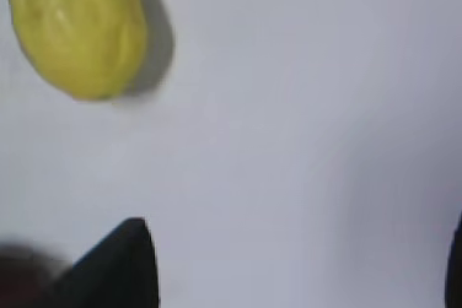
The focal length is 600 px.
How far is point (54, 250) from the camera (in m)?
0.353
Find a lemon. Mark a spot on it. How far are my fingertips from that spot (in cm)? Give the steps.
Where the fingertips would meet: at (305, 266), depth ≈ 12.1 cm
Lemon: at (78, 17), depth ≈ 28.2 cm
Forward = object depth − fingertip depth = 28.2 − 12.1 = 16.1 cm
Right of the fingertips ≈ -10.7 cm
Down from the fingertips ≈ -8.2 cm
Straight-line distance = √(forward² + right² + down²) = √(16.1² + (-10.7)² + (-8.2)²) = 21.0 cm
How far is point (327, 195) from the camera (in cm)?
35.6
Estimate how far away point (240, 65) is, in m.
0.346
